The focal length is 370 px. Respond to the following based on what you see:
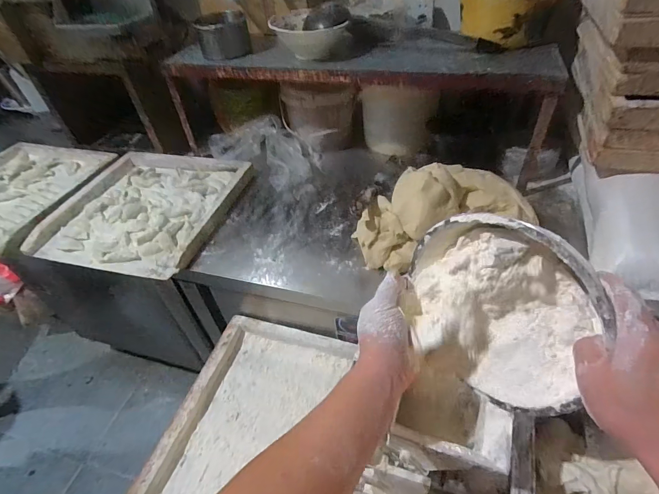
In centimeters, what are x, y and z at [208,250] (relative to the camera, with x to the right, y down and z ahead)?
(-30.5, 1.0, 94.1)

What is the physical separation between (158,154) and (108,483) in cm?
127.0

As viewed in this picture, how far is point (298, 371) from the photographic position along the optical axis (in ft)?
2.933

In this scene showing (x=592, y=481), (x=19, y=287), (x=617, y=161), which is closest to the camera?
(x=592, y=481)

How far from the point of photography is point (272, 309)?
3.085 ft

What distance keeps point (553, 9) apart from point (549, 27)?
36 millimetres

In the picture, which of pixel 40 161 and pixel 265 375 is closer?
pixel 265 375

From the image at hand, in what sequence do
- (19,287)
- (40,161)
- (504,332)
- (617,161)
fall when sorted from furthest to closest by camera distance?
1. (19,287)
2. (40,161)
3. (617,161)
4. (504,332)

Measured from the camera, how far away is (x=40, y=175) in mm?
1331

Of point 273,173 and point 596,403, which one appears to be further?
point 273,173

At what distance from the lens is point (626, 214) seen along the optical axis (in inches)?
26.15

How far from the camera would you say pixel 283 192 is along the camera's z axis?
108.4 cm

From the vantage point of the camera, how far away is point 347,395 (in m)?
0.334

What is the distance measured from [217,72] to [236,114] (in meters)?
0.267

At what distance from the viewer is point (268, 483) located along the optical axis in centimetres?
26.6

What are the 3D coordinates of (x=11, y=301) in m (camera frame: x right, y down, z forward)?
(-1.471, 0.255, 1.746)

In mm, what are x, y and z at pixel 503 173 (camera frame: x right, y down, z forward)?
(488, -204, 1034)

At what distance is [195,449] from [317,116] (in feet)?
3.031

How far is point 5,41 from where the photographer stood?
3.905 feet

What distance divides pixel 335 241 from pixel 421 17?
67.7cm

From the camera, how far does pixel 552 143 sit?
1.034 meters

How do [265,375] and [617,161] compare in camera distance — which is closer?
[617,161]

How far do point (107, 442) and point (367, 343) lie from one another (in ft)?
5.336
